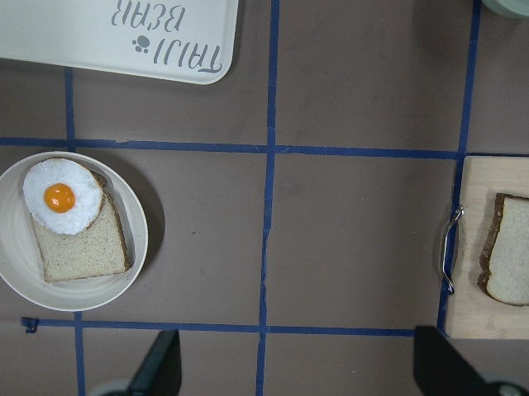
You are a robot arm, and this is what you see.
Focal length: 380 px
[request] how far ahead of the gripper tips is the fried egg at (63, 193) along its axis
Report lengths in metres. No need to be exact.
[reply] 0.29 m
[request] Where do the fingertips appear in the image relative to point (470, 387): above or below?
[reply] above
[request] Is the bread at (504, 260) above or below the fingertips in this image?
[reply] above
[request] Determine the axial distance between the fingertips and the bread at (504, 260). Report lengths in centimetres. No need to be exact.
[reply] 31 cm
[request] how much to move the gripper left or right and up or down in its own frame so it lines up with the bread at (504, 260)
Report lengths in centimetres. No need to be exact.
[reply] right 28 cm, down 5 cm
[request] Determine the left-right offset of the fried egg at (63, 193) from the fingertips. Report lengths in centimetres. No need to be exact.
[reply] left 25 cm
